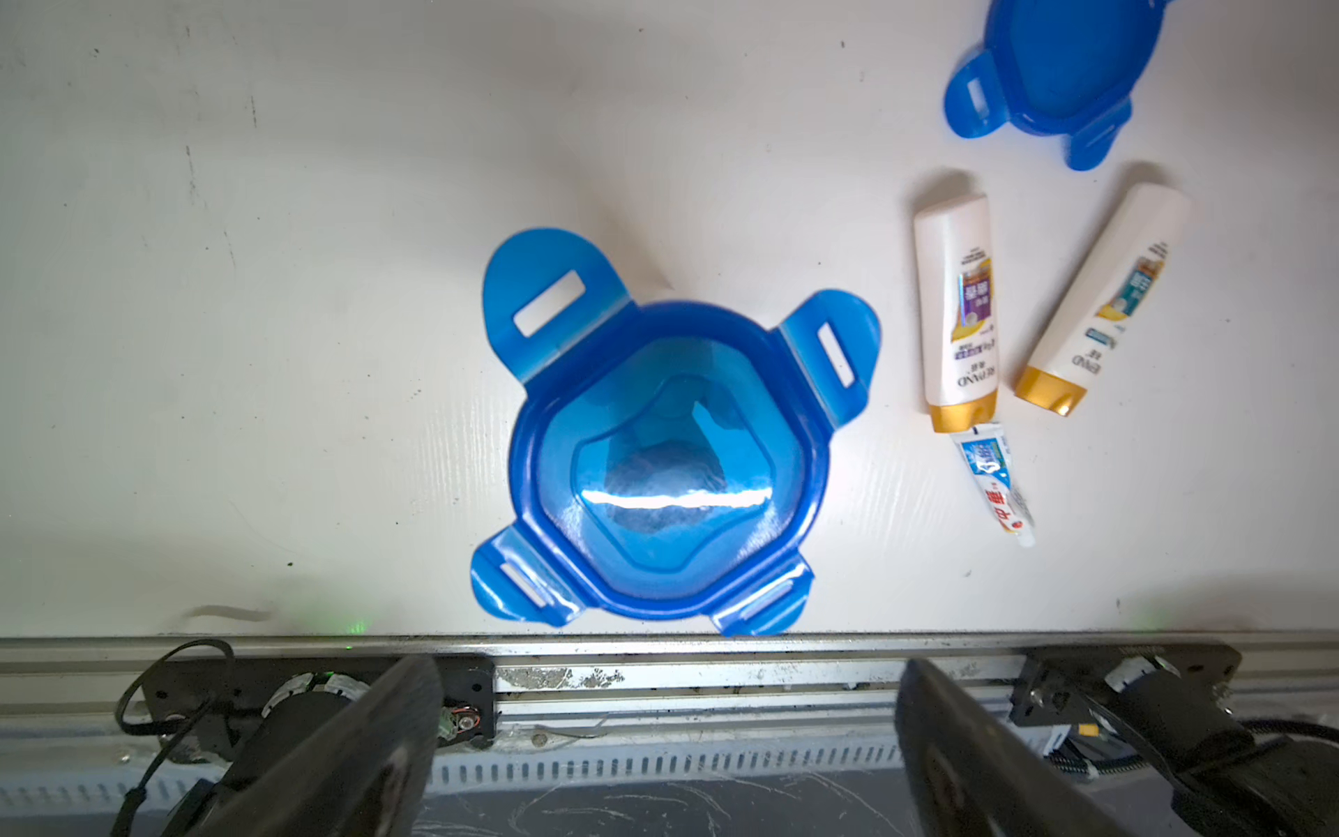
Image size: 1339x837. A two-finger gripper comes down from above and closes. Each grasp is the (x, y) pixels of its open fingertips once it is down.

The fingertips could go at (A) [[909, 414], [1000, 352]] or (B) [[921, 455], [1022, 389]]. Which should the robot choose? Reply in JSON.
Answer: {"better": "A", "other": "blocked"}

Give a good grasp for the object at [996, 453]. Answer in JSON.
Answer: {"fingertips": [[905, 433], [1004, 320]]}

